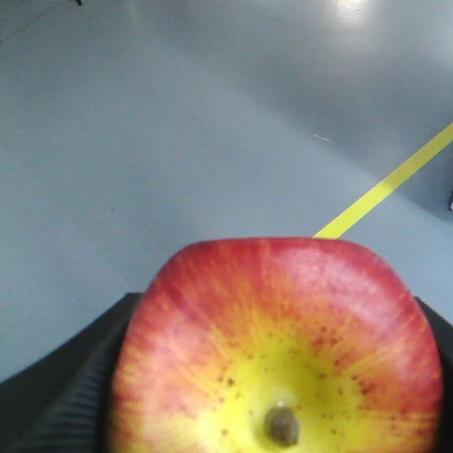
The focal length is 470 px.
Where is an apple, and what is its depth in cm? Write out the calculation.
Position in the image: (266, 343)
Edges: (122, 345), (436, 345)
Size in pixels = 436 - 122 = 314 px
Physical size ≈ 6.1 cm
Distance = focal length · physical size / size in pixels = 470 · 6.1 / 314 = 9.1 cm
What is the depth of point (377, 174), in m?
1.508
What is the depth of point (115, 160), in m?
1.603
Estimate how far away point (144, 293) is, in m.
0.097
